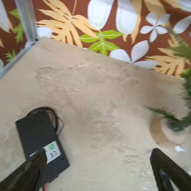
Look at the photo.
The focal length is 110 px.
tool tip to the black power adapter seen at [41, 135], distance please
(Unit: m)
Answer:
0.195 m
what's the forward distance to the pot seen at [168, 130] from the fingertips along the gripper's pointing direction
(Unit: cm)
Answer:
14.9 cm
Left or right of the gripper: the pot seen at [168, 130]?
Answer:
Right
